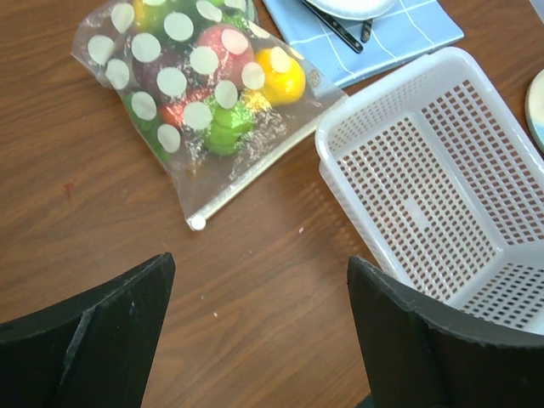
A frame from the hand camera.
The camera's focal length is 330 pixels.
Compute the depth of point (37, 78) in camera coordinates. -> Point (37, 78) sits about 395 mm away.
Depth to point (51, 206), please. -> 376 mm from the camera.
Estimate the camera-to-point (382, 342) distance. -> Approximately 102 mm.
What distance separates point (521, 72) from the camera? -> Point (521, 72) sits about 602 mm away.
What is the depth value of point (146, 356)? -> It's roughly 121 mm from the lens.
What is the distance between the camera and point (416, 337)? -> Approximately 79 mm.
